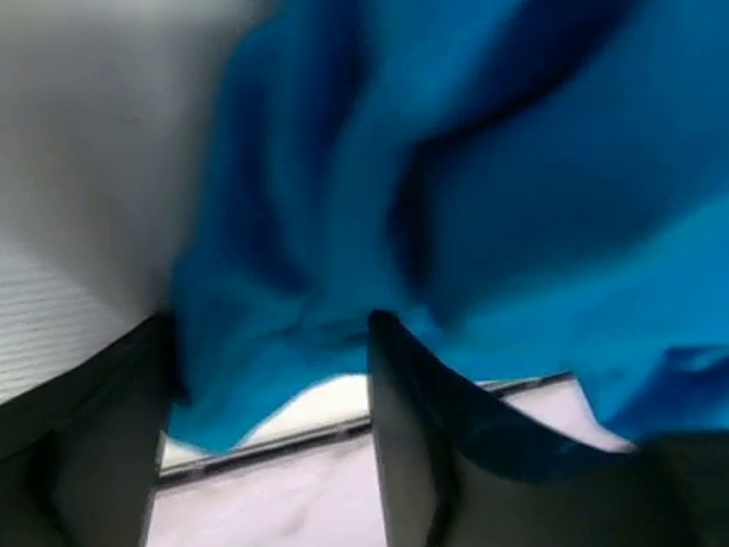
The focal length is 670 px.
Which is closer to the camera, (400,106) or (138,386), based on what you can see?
(400,106)

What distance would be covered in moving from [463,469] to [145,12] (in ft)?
0.232

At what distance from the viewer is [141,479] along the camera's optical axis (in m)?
0.116

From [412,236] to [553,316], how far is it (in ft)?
0.095

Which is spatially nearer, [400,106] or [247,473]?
[400,106]

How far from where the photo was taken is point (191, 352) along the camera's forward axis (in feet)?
0.467

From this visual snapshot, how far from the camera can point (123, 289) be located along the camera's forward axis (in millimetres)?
129

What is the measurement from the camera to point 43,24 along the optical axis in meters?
0.082

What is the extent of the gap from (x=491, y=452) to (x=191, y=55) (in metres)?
0.068

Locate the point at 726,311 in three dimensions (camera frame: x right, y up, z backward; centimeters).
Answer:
(7.1, -0.7, -14.0)

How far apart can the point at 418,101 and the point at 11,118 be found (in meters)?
0.057

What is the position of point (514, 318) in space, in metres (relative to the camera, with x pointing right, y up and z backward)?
(0.025, -0.008, -0.117)

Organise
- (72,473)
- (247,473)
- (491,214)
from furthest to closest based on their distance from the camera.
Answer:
1. (247,473)
2. (491,214)
3. (72,473)

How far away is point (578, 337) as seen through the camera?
135 mm

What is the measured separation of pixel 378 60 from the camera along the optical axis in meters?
0.089

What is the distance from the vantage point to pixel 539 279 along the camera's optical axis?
0.107 m

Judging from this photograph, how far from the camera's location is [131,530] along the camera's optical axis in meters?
0.109

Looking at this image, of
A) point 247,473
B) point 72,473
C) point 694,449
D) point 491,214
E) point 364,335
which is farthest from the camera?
point 247,473

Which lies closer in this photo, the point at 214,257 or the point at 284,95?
the point at 284,95

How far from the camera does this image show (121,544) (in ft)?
0.335

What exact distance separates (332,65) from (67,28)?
0.037 m

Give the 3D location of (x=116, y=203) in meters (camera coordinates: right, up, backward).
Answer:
(-0.043, 0.012, -0.111)

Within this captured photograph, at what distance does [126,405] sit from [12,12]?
0.197 feet
